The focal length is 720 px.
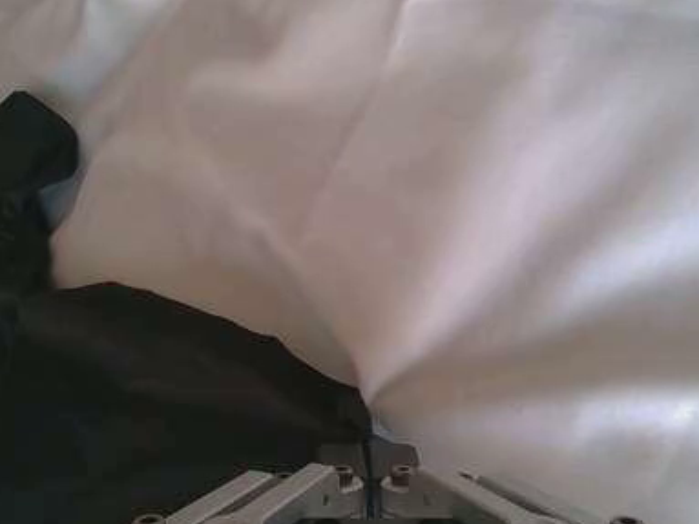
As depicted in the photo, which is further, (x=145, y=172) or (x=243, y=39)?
(x=145, y=172)

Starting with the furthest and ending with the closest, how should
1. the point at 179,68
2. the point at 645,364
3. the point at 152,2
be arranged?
the point at 152,2 → the point at 179,68 → the point at 645,364

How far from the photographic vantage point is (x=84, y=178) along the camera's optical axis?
406mm

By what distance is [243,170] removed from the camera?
284 millimetres

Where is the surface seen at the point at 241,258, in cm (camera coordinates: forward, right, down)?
(27.8, -4.2, -0.1)

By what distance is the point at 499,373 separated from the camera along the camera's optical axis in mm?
200

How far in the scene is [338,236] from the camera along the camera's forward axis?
246mm

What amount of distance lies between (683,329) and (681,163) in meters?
0.042

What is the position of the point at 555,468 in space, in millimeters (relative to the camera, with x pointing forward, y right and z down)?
(184, 53, 53)

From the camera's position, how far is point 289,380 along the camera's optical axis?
24.9cm

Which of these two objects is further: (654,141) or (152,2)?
(152,2)

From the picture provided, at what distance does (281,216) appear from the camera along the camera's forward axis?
26.6 centimetres

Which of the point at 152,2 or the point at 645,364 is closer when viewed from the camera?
the point at 645,364

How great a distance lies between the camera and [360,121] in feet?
0.810

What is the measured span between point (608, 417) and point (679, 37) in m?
0.099

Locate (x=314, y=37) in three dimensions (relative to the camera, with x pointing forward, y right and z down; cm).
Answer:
(26.7, -1.3, -8.3)

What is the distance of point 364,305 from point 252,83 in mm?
110

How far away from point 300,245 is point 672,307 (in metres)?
0.127

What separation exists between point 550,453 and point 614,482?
0.056 ft

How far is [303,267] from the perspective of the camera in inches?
10.01

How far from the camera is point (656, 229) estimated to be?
18.3 centimetres

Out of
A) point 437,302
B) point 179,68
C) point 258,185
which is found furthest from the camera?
point 179,68

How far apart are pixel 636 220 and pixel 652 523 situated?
0.246 ft
